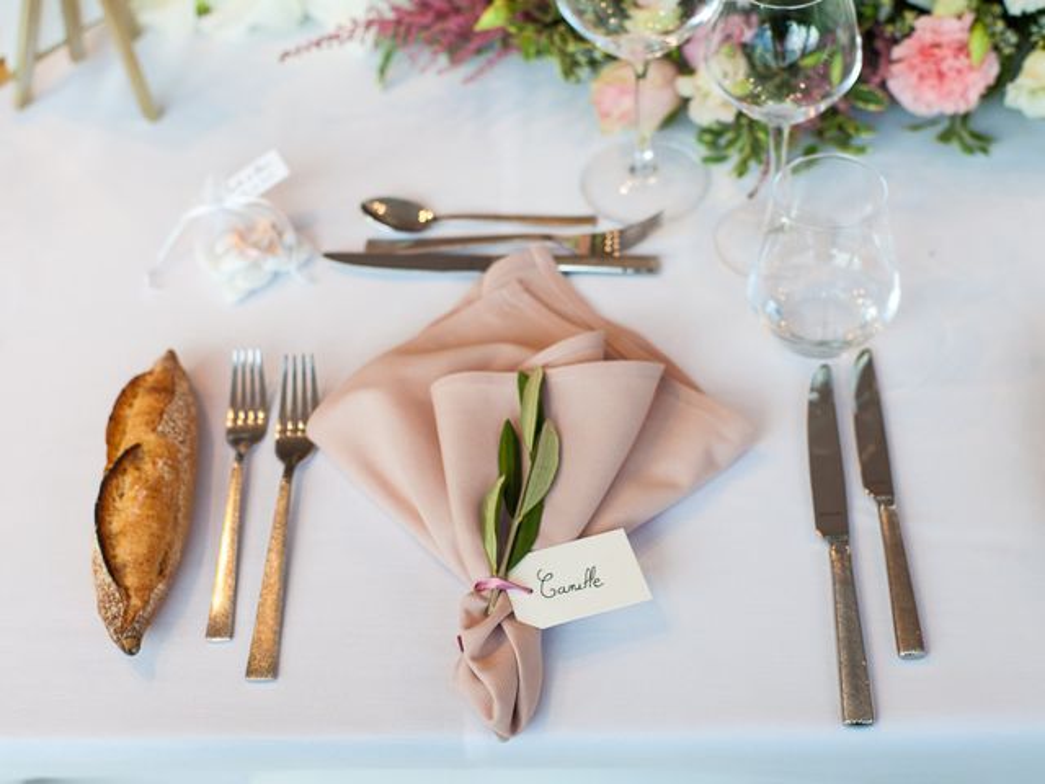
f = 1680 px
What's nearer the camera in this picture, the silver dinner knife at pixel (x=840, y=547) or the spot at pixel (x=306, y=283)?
silver dinner knife at pixel (x=840, y=547)
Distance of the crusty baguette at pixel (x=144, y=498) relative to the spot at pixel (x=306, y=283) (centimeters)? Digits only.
20.5
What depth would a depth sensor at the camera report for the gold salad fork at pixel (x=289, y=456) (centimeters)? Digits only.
95.2
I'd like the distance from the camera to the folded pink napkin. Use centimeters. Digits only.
91.0
